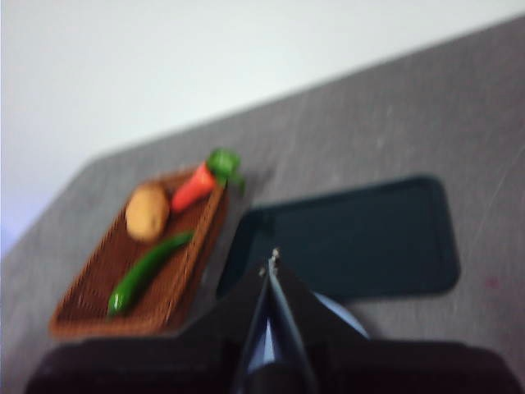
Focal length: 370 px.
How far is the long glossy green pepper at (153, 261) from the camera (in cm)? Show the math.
Real size ≈ 14.1 cm
Opposite edges: (107, 313), (179, 233)
Size in the image = √((179 - 107)² + (313 - 233)²) = 108 px
Depth = focal length × real size / size in the image = 370 × 14.1 / 108 = 48.3 cm
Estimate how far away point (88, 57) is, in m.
0.829
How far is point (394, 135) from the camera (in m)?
0.526
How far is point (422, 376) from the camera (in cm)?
5.3
